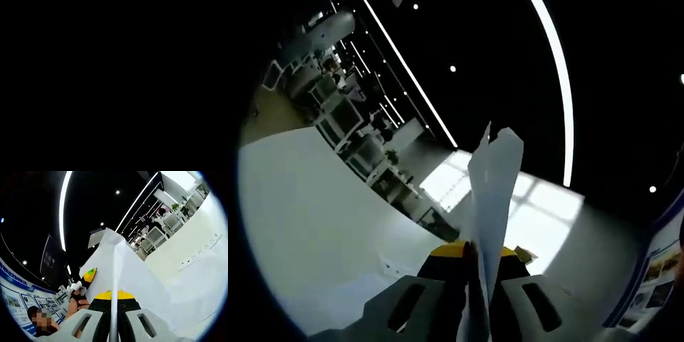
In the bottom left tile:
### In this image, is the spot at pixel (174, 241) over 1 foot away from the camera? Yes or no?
yes

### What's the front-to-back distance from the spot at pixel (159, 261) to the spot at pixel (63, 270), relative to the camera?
0.4 feet

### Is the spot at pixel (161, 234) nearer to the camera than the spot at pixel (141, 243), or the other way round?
the spot at pixel (161, 234)

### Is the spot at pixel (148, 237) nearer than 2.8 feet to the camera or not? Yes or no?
no

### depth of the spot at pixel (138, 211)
15.0 feet

